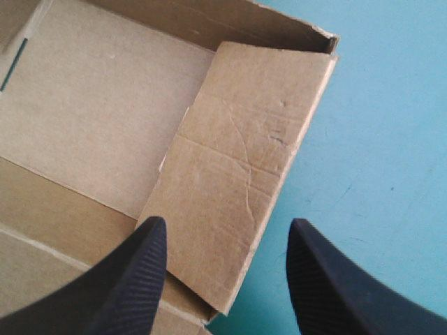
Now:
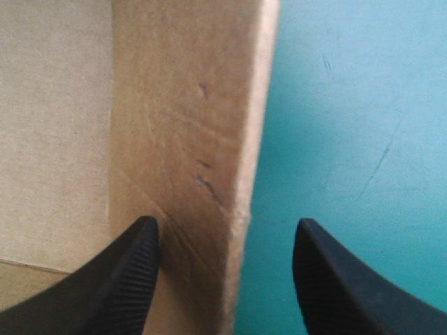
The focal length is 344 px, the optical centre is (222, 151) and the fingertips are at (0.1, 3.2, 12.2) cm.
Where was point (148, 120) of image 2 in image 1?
[230, 114]
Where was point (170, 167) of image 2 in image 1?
[245, 134]
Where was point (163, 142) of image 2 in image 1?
[242, 124]
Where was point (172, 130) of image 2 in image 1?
[253, 118]
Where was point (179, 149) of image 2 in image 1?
[257, 126]
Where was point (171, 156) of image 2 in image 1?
[248, 130]
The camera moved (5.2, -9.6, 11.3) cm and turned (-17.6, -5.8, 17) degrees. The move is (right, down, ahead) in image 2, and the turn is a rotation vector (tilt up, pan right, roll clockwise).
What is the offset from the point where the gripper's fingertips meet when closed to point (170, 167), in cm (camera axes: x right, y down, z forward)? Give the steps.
Match in image 1: (245, 134)
Lens distortion: small
Corrected for the turn = (245, 134) rotated by (17.6, 5.8, -17) degrees = (260, 11)
Parallax in y = 11 - 167 = -156 px
Pixels from centre = 11 - 151 = -140 px
Depth = (focal length * move down - pixels from centre * move ahead) / parallax = (344 * (-9.6) - (-140) * 11.3) / (-156) = (-3302.4 - (-1582)) / (-156) = -1720.4 / (-156) = 11.0 cm
Right of the camera = (x - centre x) * depth / focal length = (170 - 222) * 11.0 / 344 = -1.7 cm
Down from the camera = (y - centre y) * depth / focal length = (167 - 151) * 11.0 / 344 = 0.5 cm
From the fingertips = (right, down, depth) - fingertips = (-1.7, 0.5, 11.0) - (0.1, 3.2, 12.2) = (-1.8, -2.7, -1.2) cm
Between the fingers? no
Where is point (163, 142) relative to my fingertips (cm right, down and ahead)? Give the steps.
Match in image 1: (242, 124)
Lens distortion: small
Corrected for the turn = (242, 124) rotated by (17.6, 5.8, -17) degrees = (254, 1)
Parallax in y = 1 - 142 = -141 px
Pixels from centre = 1 - 151 = -150 px
Depth = (focal length * move down - pixels from centre * move ahead) / parallax = (344 * (-9.6) - (-150) * 11.3) / (-141) = (-3302.4 - (-1695)) / (-141) = -1607.4 / (-141) = 11.4 cm
Right of the camera = (x - centre x) * depth / focal length = (163 - 222) * 11.4 / 344 = -2.0 cm
Down from the camera = (y - centre y) * depth / focal length = (142 - 151) * 11.4 / 344 = -0.3 cm
From the fingertips = (right, down, depth) - fingertips = (-2.0, -0.3, 11.4) - (0.1, 3.2, 12.2) = (-2.1, -3.5, -0.8) cm
Between the fingers? no
